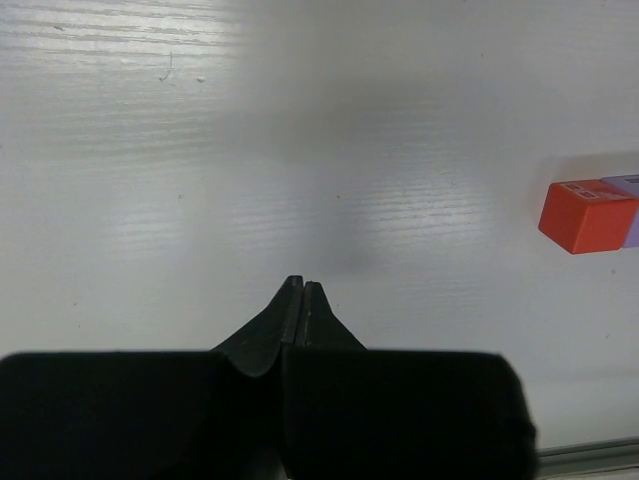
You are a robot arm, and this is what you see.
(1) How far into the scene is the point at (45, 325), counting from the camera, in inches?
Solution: About 8.5 inches.
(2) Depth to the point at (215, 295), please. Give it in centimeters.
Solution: About 22.3 centimeters.
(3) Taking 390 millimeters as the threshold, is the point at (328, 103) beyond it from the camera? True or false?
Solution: False.
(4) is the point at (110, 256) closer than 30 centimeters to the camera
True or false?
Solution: True.
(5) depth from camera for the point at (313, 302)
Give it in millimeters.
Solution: About 117 millimeters.
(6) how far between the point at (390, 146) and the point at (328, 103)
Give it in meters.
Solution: About 0.038 meters.
